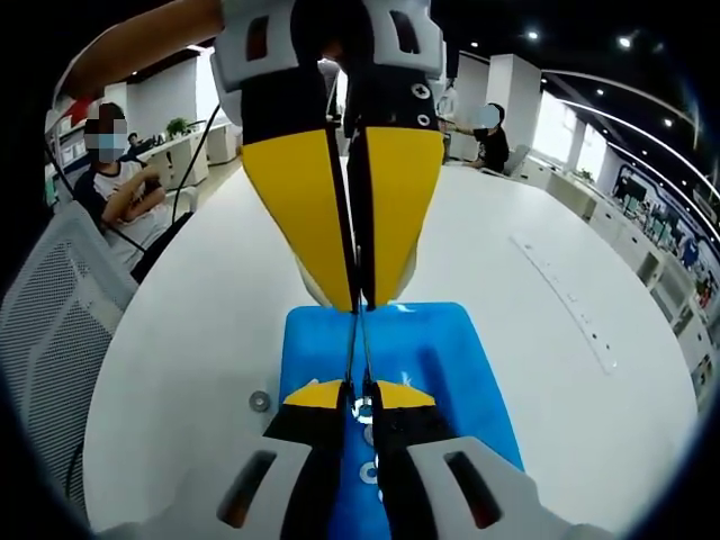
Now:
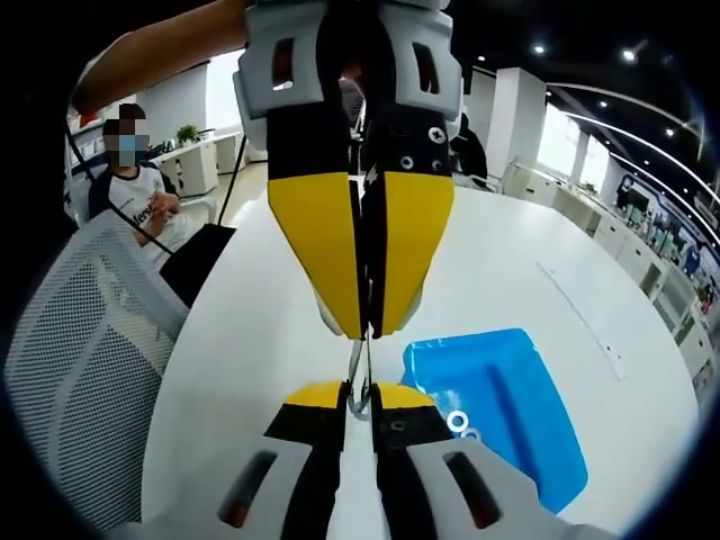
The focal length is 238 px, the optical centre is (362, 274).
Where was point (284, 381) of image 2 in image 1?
[195, 349]
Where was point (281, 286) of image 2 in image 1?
[217, 260]
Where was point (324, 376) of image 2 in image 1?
[230, 346]
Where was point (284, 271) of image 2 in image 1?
[223, 247]
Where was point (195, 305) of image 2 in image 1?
[145, 281]
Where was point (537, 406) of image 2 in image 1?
[473, 407]
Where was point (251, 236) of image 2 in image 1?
[205, 217]
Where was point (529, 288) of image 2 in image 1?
[495, 263]
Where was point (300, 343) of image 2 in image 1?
[217, 313]
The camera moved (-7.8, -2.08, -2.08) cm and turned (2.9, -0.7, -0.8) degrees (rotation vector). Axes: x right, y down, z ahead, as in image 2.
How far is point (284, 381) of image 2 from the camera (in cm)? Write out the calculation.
Same point in image 1: (195, 349)
Lens distortion: too large to triangulate
Depth by eye ≈ 18.3 cm
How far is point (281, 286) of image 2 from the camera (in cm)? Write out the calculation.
Same point in image 1: (217, 260)
Lens distortion: too large to triangulate
Depth by eye ≈ 27.9 cm
